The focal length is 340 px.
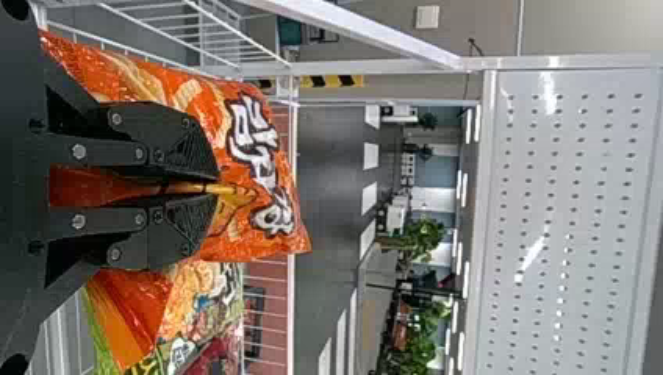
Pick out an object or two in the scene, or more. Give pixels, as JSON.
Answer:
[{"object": "orange bag", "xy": [274, 167]}]

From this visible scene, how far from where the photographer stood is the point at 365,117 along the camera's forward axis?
6.979 metres

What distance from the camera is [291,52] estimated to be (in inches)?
70.77

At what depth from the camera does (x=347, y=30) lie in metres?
0.282

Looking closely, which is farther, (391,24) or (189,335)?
(391,24)

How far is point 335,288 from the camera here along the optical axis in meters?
5.292

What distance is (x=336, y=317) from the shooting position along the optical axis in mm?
5387

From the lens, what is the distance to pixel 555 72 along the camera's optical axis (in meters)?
0.380

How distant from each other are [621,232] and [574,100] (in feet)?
0.525

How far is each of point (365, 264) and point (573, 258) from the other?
701.5cm

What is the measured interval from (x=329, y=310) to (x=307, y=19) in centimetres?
509.7

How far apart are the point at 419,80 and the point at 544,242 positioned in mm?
1764

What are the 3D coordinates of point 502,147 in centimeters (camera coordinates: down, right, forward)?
(-4.6, 20.4, 40.2)

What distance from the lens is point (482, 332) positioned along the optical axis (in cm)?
43.4

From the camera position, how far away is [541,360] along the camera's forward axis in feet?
1.383

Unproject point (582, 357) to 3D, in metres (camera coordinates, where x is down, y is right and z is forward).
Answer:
(0.210, 0.307, 0.411)

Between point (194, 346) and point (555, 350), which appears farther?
point (555, 350)

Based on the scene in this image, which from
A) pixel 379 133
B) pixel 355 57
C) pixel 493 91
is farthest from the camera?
pixel 379 133
